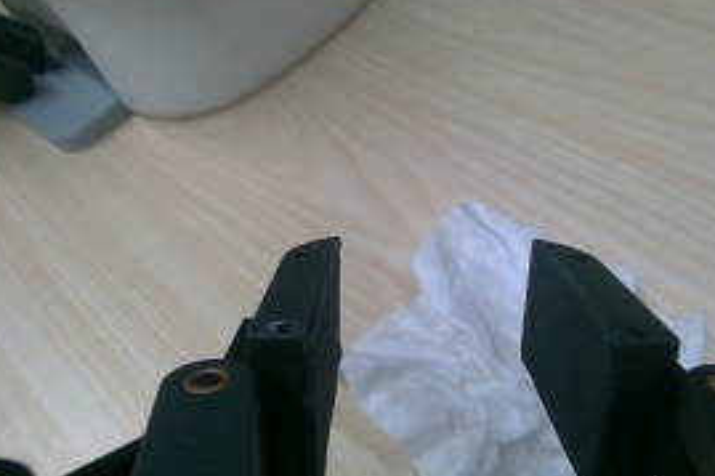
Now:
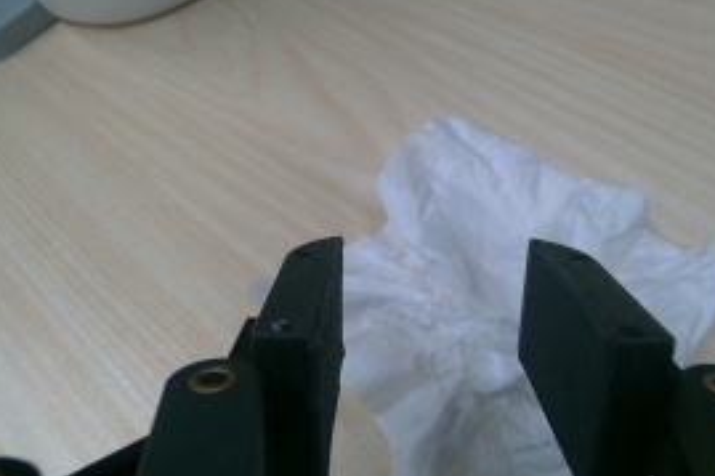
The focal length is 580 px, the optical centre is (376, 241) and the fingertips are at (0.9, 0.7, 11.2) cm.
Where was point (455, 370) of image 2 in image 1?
[481, 422]
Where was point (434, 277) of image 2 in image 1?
[462, 343]
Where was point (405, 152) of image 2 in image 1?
[435, 234]
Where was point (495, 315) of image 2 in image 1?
[513, 377]
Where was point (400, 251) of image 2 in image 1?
[432, 319]
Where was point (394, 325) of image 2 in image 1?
[429, 384]
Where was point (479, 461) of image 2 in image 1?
out of view
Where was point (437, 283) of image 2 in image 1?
[464, 347]
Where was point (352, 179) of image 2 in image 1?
[390, 256]
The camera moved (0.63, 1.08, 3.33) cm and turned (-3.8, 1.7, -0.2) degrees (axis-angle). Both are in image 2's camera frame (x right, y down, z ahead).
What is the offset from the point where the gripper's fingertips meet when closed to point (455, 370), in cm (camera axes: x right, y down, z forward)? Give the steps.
In image 1: (481, 422)
Lens distortion: small, but the parallax is too slight for a reliable depth
Estimated depth ≈ 13.9 cm
Right of the camera = (x - centre x) · depth / focal length = (455 - 376) · 13.9 / 580 = 1.9 cm
Down from the camera = (y - centre y) · depth / focal length = (370 - 241) · 13.9 / 580 = 3.1 cm
From the fingertips = (right, down, depth) - fingertips = (1.9, 3.1, 13.9) - (0.9, 0.7, 11.2) = (1.0, 2.4, 2.7) cm
Between the fingers? no
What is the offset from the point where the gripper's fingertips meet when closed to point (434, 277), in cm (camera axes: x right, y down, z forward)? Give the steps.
In image 1: (462, 343)
Lens distortion: small
Corrected for the turn = (462, 343) rotated by (3.8, -1.7, 0.2) degrees = (443, 304)
Parallax in y = 304 - 277 = 27 px
Pixels from centre = 304 - 241 = 63 px
Depth = (focal length · move down - pixels from centre · move ahead) / parallax = (580 · 1.08 - 63 · 3.33) / 27 = (626.4 - 209.79) / 27 = 416.61 / 27 = 15.4 cm
Right of the camera = (x - centre x) · depth / focal length = (434 - 376) · 15.4 / 580 = 1.5 cm
Down from the camera = (y - centre y) · depth / focal length = (277 - 241) · 15.4 / 580 = 1.0 cm
From the fingertips = (right, down, depth) - fingertips = (1.5, 1.0, 15.4) - (0.9, 0.7, 11.2) = (0.6, 0.3, 4.2) cm
Between the fingers? no
